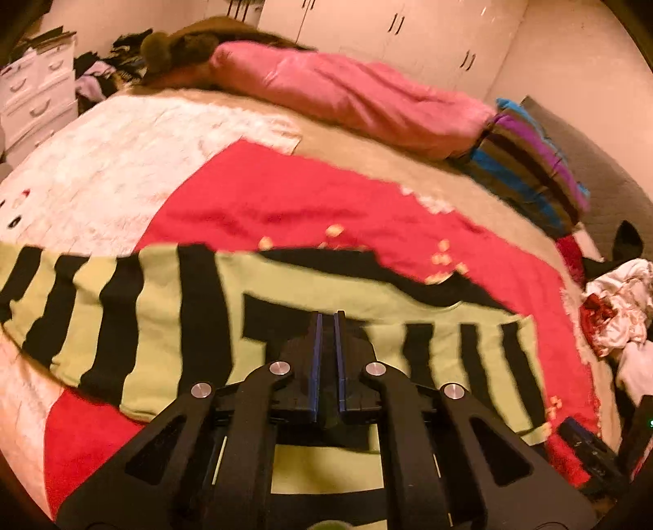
Work out which of the striped sweater at (172, 318) and the bed at (123, 155) is closer to the camera.
Answer:
Comparing the striped sweater at (172, 318) and the bed at (123, 155), the smaller distance from the camera belongs to the striped sweater.
Does the point at (187, 262) lie farther from the camera than the point at (407, 94)?
Answer:
No
In terms of distance from the camera, does the point at (309, 123) exceed the point at (323, 238)?
Answer:
Yes
What's the depth of the point at (381, 84) in this frame? No need to be exact.
Answer:
The point at (381, 84) lies at roughly 58 cm from the camera.
How far off is the point at (540, 303) from whoever took this picture? No need to be exact.
Answer:
The point at (540, 303) is at a depth of 37 cm.
how far away is the point at (423, 291) from the camera in this shot
No need to be exact.
Answer:
As far as I can tell, the point at (423, 291) is 28 cm from the camera.
What's the straight distance from the striped sweater at (172, 318) over to the bed at (123, 155)? No need to be exact.
Answer:
The 3D distance between the striped sweater at (172, 318) and the bed at (123, 155) comes to 34 cm.
